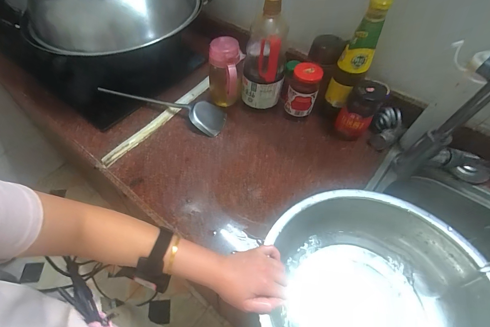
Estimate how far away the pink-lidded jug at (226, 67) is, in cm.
65.9
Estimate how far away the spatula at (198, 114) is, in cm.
71.0
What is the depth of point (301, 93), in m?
0.61
